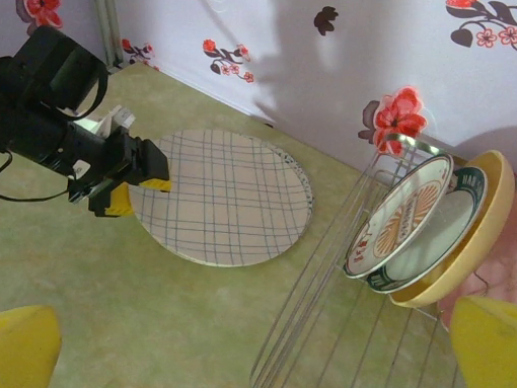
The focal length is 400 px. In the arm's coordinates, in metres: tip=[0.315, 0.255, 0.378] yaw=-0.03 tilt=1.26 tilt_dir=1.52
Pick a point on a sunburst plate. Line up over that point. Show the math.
Sunburst plate: pixel (396, 220)
Spot straight below the gripper: below the picture
Error right in the picture ≈ 0.195 m
Error up in the picture ≈ 0.262 m
Picture right, in the arm's axes = (cos(yaw), sin(yaw)) = (cos(-0.03), sin(-0.03)) = (1.000, -0.030)
Picture up, in the arm's axes = (-sin(yaw), cos(yaw)) = (0.030, 1.000)
Move = error right × picture right + error up × picture up = 0.195 × (1.000, -0.030) + 0.262 × (0.030, 1.000) = (0.203, 0.256) m
Goal = tip + move = (0.315, 0.255) + (0.203, 0.256) = (0.518, 0.511) m
Length of the move = √(0.203² + 0.256²) = 0.327 m
Lined up before moving (within 0.02 m)? 0.327 ≥ 0.02, so no
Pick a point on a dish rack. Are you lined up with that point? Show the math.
Dish rack: pixel (325, 327)
Spot straight below the gripper: below the picture
Error right in the picture ≈ 0.111 m
Error up in the picture ≈ 0.166 m
Picture right, in the arm's axes = (cos(yaw), sin(yaw)) = (cos(-0.03), sin(-0.03)) = (1.000, -0.030)
Picture up, in the arm's axes = (-sin(yaw), cos(yaw)) = (0.030, 1.000)
Move = error right × picture right + error up × picture up = 0.111 × (1.000, -0.030) + 0.166 × (0.030, 1.000) = (0.116, 0.163) m
Goal = tip + move = (0.315, 0.255) + (0.116, 0.163) = (0.431, 0.418) m
Length of the move = √(0.116² + 0.163²) = 0.200 m
Lined up (within 0.02 m)? 0.200 ≥ 0.02, so no
